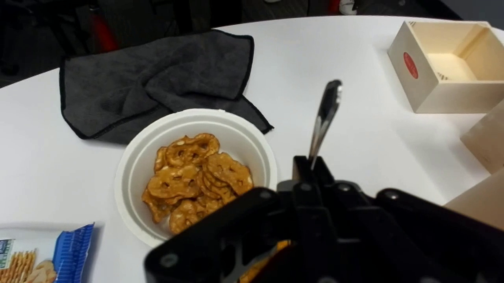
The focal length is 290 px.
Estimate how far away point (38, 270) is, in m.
0.255
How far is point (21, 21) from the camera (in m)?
1.685
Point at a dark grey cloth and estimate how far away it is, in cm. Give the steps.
Position in the image: (135, 83)
Edges: (61, 94), (247, 81)
Size in the image = sqrt((247 - 61)**2 + (94 - 81)**2) = 186 px
True size ~ 25.6 cm
Distance from the camera = focal length * true size / size in the image = 290 * 25.6 / 186 = 39.9 cm
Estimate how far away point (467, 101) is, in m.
0.396
